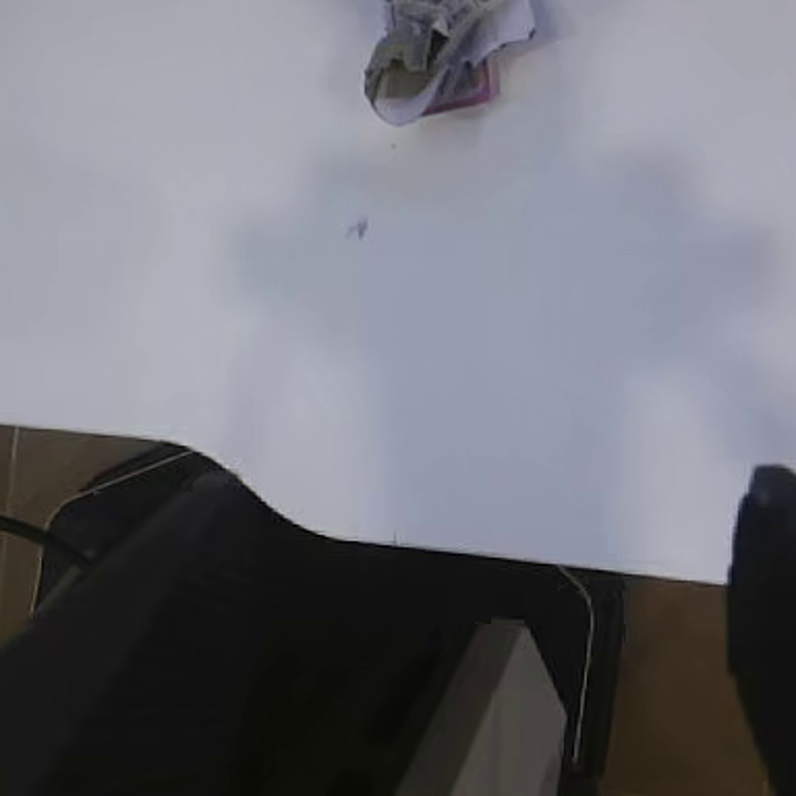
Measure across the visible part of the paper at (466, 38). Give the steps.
True size ≈ 5.2 cm
Endpoints: (367, 66), (533, 20)
Size in the image = √((533 − 367)² + (66 − 20)²) = 172 px
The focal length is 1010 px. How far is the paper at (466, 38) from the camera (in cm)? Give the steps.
Distance = focal length × true size / size in the image = 1010 × 5.2 / 172 = 30.5 cm
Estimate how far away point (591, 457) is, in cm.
31.0
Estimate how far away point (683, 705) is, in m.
1.01
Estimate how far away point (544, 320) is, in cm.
31.4
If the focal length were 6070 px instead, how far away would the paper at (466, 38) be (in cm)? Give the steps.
Distance = focal length × true size / size in the image = 6070 × 5.2 / 172 = 183.5 cm
